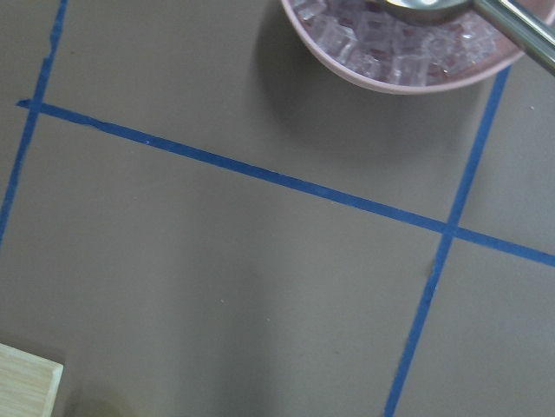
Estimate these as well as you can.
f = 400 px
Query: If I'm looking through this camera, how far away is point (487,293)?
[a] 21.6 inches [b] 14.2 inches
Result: [b] 14.2 inches
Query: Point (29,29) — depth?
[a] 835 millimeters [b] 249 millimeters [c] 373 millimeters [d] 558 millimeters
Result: [c] 373 millimeters
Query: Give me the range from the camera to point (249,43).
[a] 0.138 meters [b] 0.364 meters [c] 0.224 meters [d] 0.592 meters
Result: [b] 0.364 meters
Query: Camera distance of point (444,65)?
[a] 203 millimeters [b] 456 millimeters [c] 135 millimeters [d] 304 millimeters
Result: [d] 304 millimeters
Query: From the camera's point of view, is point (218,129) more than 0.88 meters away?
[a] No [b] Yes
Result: [a] No
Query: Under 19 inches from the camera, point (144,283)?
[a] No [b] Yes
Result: [b] Yes
